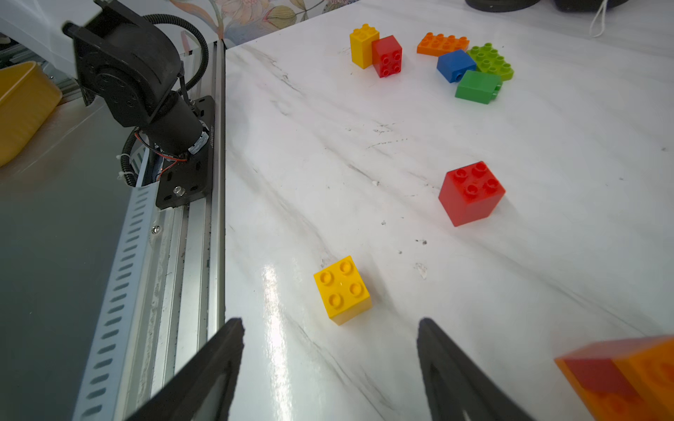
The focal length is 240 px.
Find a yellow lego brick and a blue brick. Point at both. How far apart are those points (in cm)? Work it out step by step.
Yellow lego brick: pixel (342, 290), depth ≈ 16.8 cm
Blue brick: pixel (455, 62), depth ≈ 30.3 cm
Gap across the image ≈ 27.3 cm
Depth gap = 30.3 - 16.8 = 13.5 cm
Straight-line distance = sqrt(gap across the image^2 + depth gap^2) = sqrt(27.3^2 + 13.5^2) = 30.5 cm
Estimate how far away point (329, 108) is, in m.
0.330
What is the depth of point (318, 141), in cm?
30.2
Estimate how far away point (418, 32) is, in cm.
38.2
